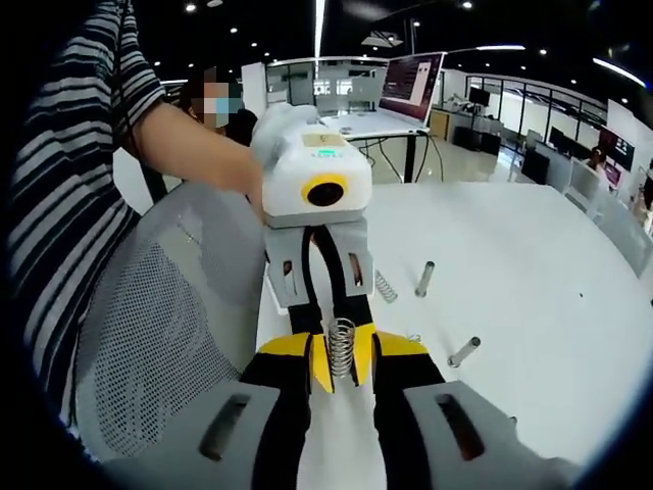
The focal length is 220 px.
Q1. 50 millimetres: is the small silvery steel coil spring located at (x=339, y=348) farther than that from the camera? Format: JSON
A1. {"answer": true}

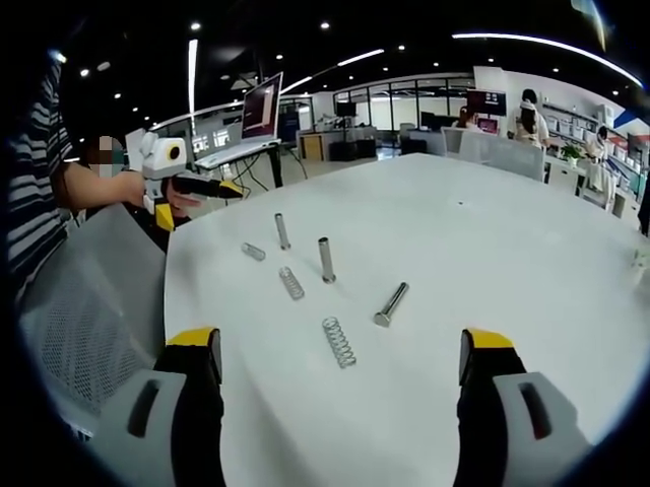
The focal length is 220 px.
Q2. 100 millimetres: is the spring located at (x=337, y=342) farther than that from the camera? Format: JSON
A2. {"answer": true}

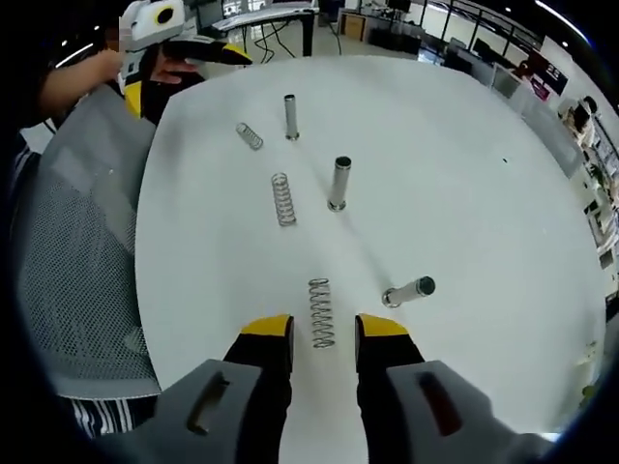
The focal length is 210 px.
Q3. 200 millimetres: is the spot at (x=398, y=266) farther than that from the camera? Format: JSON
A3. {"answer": false}

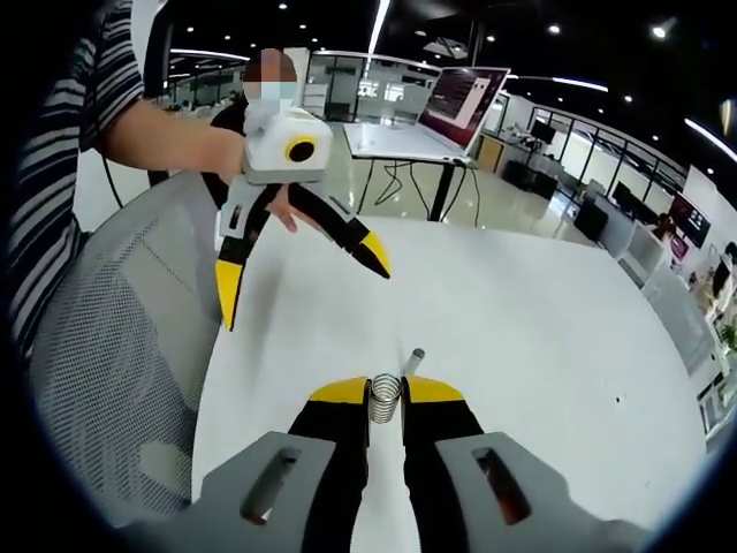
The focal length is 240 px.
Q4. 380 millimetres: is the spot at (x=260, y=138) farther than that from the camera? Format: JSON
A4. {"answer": false}

